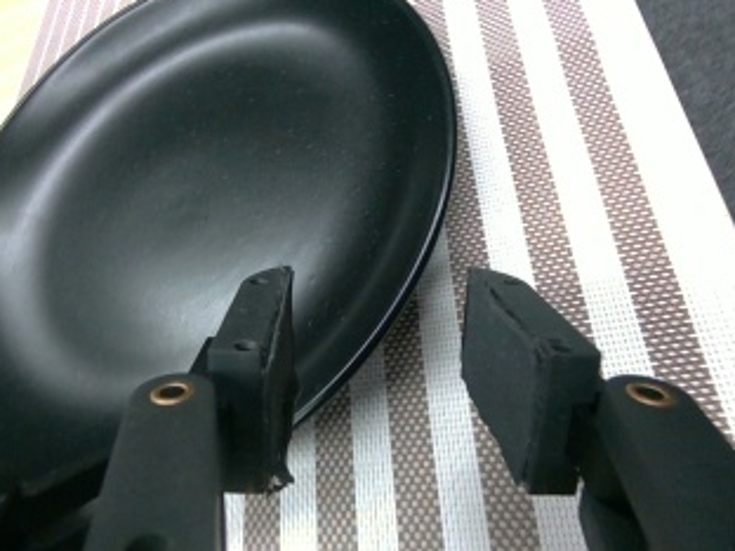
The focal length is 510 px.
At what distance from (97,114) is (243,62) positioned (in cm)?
7.5

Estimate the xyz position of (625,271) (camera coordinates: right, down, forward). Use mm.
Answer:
(69, -1, 142)

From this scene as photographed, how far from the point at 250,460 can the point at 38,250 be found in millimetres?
182

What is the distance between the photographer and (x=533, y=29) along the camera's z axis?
0.603 ft

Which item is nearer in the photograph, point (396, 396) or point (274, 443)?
point (274, 443)

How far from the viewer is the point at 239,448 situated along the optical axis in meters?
0.075

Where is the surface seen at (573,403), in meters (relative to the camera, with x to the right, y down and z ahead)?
(0.028, 0.018, 0.073)

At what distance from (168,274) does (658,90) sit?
17.3 centimetres

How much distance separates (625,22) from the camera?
0.173 m

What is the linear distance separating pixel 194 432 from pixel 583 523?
0.178 feet

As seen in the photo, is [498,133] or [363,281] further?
[498,133]

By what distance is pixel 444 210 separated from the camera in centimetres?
13.4

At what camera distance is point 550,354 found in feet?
0.233

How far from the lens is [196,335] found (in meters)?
0.170

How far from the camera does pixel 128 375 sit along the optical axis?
0.558ft

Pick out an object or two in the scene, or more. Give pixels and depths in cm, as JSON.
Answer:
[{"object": "placemat", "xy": [420, 420], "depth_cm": 14.3}]

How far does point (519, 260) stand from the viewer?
15.2cm

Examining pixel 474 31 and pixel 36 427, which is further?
pixel 474 31
